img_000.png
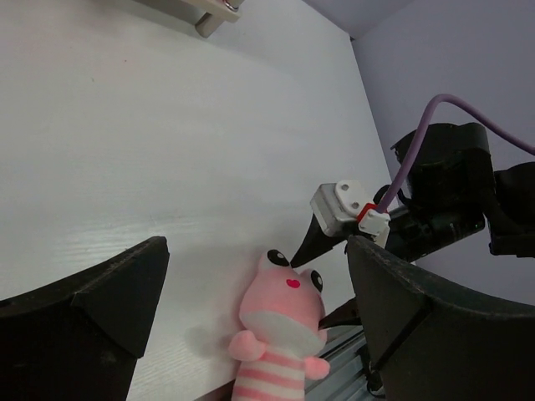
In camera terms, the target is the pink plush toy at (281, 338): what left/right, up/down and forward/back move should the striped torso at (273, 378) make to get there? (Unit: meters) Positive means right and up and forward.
[0.008, 0.036, 0.010]
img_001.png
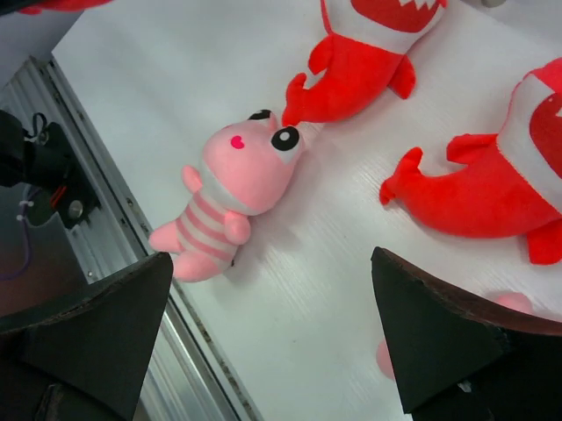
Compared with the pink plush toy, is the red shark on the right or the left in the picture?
right
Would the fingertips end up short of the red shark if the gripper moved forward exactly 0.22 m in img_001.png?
No
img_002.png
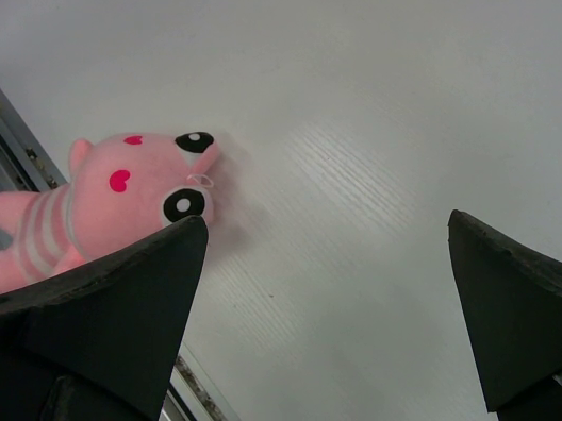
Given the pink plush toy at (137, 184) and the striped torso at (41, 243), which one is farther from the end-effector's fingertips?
striped torso
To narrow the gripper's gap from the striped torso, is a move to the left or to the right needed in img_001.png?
left
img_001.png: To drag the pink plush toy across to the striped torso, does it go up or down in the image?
down
